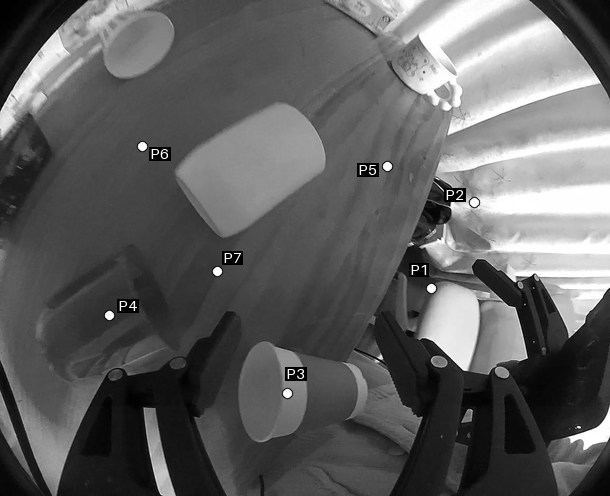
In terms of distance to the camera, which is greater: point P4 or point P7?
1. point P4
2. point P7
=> 2.
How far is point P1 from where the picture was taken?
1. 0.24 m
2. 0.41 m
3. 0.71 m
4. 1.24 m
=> 3.
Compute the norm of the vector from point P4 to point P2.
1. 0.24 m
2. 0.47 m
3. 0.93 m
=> 3.
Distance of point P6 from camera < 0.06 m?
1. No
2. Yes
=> 1.
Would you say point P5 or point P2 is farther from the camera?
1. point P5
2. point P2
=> 2.
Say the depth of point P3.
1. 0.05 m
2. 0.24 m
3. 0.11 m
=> 3.
